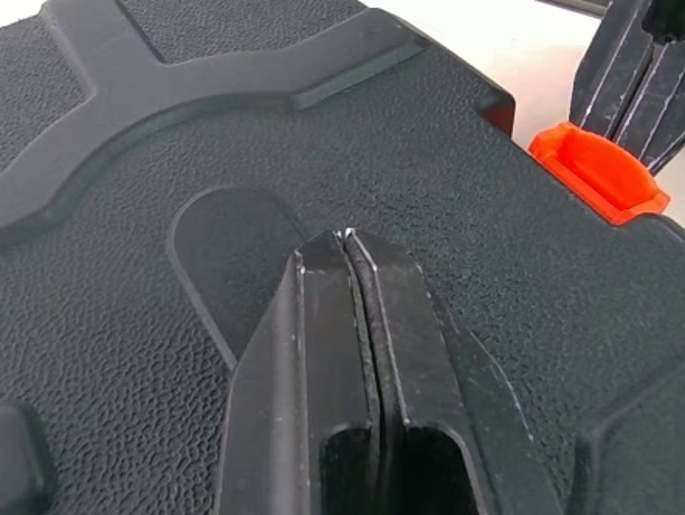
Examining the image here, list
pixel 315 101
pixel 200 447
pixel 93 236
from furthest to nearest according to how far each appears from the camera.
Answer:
pixel 315 101, pixel 93 236, pixel 200 447

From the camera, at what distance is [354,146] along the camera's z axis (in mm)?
134

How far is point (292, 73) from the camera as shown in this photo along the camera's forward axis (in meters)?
0.14

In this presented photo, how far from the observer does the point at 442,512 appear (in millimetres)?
60

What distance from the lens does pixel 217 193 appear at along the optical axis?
0.13 meters

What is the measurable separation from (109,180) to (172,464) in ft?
0.21

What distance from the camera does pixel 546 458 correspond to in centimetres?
9.7

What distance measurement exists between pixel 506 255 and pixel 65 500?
87mm

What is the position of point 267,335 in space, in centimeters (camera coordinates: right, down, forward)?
(-0.9, 0.9, 7.3)

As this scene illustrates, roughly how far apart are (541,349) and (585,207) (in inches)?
1.37

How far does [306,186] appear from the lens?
0.419ft

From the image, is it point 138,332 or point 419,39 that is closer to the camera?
point 138,332

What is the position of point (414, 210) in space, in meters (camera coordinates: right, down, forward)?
(0.014, -0.009, 0.124)

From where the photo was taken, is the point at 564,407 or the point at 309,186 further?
the point at 309,186

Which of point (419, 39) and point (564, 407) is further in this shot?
point (419, 39)

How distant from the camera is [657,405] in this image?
0.342ft

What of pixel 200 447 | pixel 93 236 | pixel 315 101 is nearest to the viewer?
pixel 200 447

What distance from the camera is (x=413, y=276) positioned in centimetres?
8.5

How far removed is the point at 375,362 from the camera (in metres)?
0.07

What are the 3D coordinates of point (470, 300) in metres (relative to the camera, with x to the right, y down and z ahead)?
(0.023, 0.008, 0.113)

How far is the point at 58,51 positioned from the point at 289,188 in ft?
0.29

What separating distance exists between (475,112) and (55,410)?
0.11 metres
